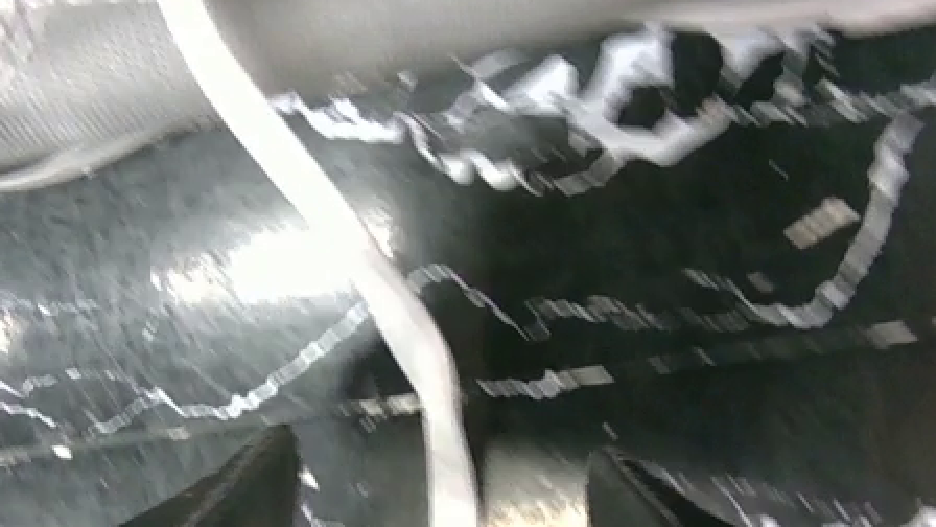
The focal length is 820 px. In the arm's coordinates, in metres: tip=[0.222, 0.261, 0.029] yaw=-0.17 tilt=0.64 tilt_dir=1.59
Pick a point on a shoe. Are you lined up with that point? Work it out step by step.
Shoe: pixel (80, 36)
Where the gripper would land, going straight down: (446, 430)
Error right in the image ≈ -0.034 m
Error up in the image ≈ 0.068 m
Image right, in the arm's axes = (cos(yaw), sin(yaw)) = (cos(-0.17), sin(-0.17)) = (0.986, -0.169)
Image up, in the arm's axes = (-sin(yaw), cos(yaw)) = (0.169, 0.986)
Move = error right × image right + error up × image up = -0.034 × (0.986, -0.169) + 0.068 × (0.169, 0.986) = (-0.022, 0.073) m
Goal = tip + move = (0.222, 0.261) + (-0.022, 0.073) = (0.200, 0.334) m
Length of the move = √((-0.022)² + 0.073²) = 0.076 m
Lined up (within 0.02 m)? 0.076 ≥ 0.02, so no
